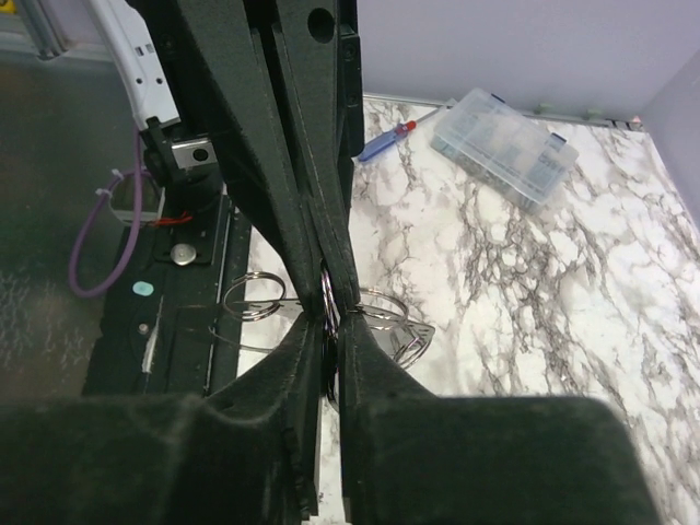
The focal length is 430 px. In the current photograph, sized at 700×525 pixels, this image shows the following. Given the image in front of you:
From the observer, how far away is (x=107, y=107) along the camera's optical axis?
2.040 feet

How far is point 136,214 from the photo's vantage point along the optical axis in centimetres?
42.7

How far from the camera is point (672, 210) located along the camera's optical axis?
2.320 feet

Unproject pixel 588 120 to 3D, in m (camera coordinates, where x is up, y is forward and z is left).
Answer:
(0.277, 0.813, -0.451)

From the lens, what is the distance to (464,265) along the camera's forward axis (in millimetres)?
591

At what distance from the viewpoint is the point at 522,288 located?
588 millimetres

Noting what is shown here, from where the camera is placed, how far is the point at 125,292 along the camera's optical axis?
498 millimetres

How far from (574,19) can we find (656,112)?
0.912 ft

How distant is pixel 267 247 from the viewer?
1.830ft

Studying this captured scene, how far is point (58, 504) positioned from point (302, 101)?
0.113m

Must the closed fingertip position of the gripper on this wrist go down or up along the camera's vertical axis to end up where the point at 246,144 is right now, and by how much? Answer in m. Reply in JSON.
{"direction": "up", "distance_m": 0.054}

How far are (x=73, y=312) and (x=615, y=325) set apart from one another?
0.683m

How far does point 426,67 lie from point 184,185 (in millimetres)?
469

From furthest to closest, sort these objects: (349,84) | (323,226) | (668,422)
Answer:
1. (668,422)
2. (349,84)
3. (323,226)

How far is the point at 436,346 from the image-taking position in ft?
1.736

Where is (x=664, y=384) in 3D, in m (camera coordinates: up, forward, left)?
(-0.155, 0.552, -0.405)

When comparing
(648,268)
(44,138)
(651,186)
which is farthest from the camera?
(651,186)

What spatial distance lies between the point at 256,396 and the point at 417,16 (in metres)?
0.717

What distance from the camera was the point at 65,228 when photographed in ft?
1.719

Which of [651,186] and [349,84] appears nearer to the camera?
[349,84]

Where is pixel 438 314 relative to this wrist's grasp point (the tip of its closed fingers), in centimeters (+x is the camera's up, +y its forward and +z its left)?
(-4.3, 40.0, -11.4)

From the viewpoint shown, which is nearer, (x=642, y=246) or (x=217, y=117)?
(x=217, y=117)

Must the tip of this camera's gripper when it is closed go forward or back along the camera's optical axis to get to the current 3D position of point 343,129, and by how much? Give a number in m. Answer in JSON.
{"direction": "forward", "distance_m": 0.022}

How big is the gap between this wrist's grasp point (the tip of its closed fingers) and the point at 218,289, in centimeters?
40.6

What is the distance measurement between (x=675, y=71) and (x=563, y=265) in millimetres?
460

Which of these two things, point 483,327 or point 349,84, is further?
point 483,327

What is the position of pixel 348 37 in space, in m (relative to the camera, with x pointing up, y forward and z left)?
(0.080, 0.149, 0.002)
